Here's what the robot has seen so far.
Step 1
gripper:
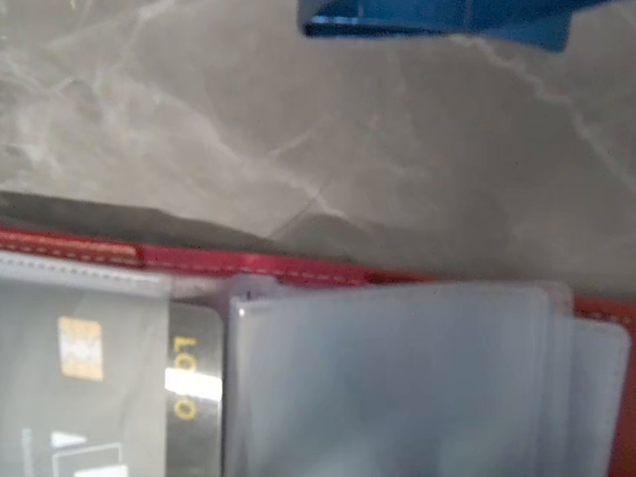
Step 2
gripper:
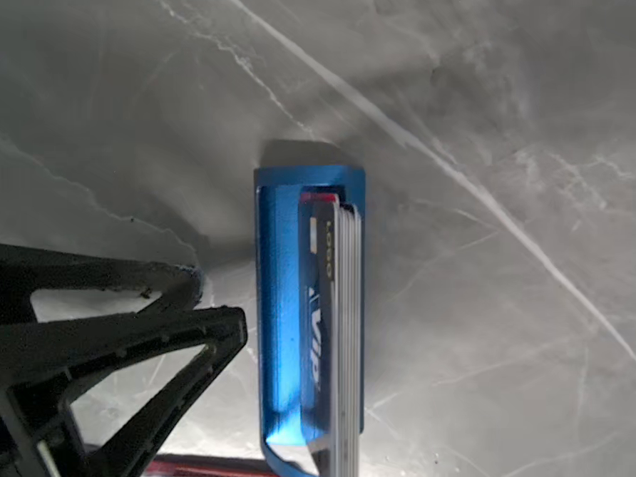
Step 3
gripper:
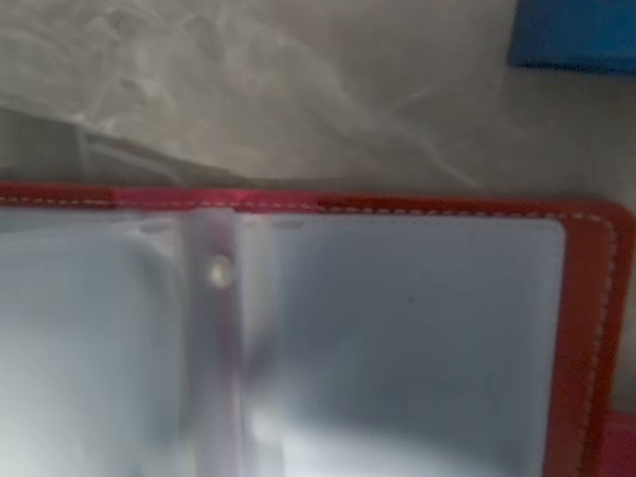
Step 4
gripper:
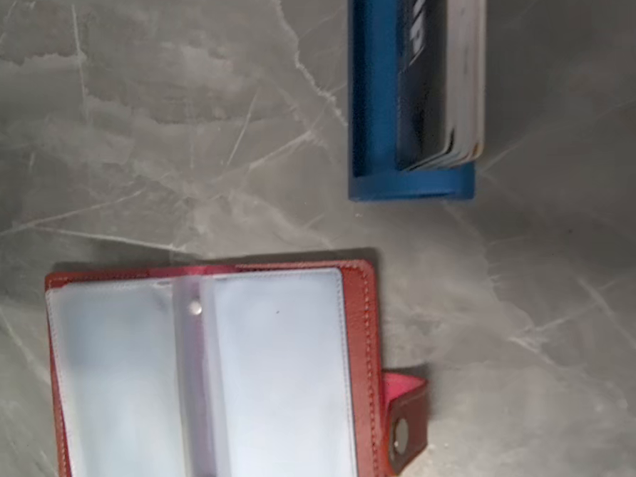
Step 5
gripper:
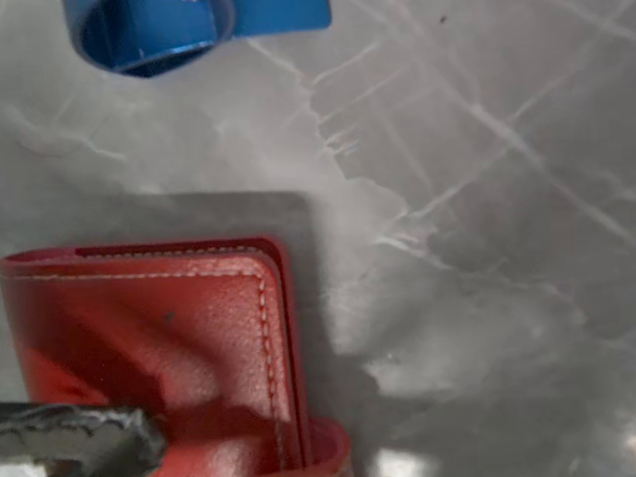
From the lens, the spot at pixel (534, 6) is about three inches away.
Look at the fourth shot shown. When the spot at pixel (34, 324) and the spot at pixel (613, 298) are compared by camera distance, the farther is the spot at pixel (34, 324).
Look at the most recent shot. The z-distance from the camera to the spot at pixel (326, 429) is four inches.
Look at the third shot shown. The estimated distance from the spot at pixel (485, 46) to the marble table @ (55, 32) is three inches.
